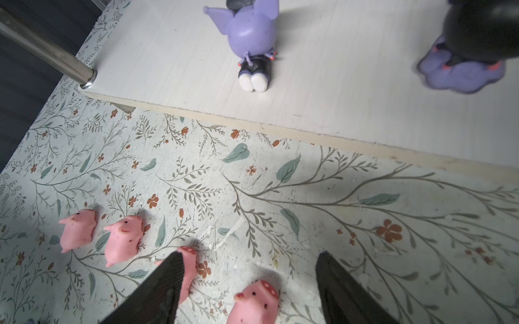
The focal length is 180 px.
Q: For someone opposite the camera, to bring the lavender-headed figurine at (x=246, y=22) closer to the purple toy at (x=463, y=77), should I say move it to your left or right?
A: Left
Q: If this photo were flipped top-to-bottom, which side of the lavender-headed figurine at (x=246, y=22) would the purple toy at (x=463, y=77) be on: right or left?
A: Right
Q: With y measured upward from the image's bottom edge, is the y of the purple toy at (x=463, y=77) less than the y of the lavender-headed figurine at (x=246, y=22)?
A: Yes
